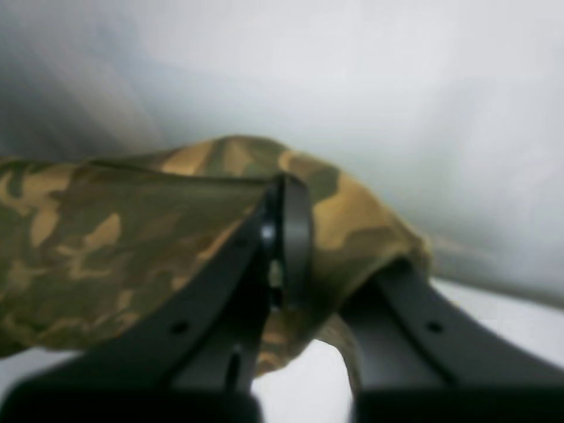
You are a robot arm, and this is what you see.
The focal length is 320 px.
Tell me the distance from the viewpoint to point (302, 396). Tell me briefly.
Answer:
It's about 44.4 cm away.
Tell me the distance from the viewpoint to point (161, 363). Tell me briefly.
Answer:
It's about 5.1 cm away.
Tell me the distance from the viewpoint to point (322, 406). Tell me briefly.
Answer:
It's about 43.4 cm away.
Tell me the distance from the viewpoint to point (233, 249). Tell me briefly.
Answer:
It's about 8.5 cm away.
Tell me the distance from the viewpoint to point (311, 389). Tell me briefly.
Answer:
It's about 44.9 cm away.
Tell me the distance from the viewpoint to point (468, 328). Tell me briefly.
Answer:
It's about 5.7 cm away.
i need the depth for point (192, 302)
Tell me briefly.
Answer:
I'd estimate 6.7 cm.
